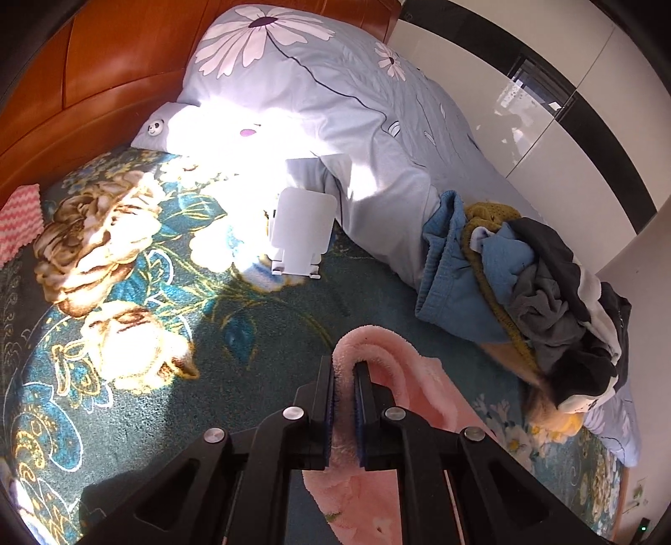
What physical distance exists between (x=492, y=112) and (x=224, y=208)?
153.7 cm

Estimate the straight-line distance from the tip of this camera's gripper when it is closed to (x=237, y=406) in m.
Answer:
0.124

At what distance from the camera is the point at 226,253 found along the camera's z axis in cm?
27.1

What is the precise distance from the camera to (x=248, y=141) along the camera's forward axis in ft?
0.989

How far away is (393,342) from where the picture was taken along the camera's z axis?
0.337ft

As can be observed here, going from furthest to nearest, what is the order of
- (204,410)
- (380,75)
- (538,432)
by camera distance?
(380,75)
(538,432)
(204,410)

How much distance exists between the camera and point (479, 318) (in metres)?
0.295

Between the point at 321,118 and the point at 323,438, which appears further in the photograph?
the point at 321,118

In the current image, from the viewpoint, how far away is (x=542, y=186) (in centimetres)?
111.5

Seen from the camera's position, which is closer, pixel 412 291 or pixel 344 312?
pixel 344 312

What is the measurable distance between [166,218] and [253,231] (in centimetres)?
11.9

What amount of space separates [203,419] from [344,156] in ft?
1.012

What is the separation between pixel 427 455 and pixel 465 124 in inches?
52.04

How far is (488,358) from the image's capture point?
339mm

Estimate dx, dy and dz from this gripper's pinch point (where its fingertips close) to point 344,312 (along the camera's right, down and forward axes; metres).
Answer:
(0.005, -0.014, 0.158)

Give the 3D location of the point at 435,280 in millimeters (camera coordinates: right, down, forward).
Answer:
(106, -16, 274)

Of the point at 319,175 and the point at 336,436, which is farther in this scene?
the point at 319,175

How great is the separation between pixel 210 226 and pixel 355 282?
0.640 ft

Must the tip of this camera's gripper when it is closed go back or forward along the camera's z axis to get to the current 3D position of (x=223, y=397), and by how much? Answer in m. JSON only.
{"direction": "forward", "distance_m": 0.062}

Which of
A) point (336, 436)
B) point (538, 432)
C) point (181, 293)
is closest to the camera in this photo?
point (336, 436)

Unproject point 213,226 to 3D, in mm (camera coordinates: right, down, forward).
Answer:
(-156, -84, 281)

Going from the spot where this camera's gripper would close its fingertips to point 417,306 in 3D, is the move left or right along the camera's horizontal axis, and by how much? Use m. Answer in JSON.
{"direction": "right", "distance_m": 0.092}

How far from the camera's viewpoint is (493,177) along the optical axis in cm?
83.8

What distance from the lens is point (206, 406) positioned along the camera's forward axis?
0.598ft

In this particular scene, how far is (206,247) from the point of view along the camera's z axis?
26.4 centimetres

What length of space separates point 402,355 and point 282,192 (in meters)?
0.218

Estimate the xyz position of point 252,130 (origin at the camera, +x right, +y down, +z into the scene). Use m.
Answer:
(-0.129, -0.240, 0.305)
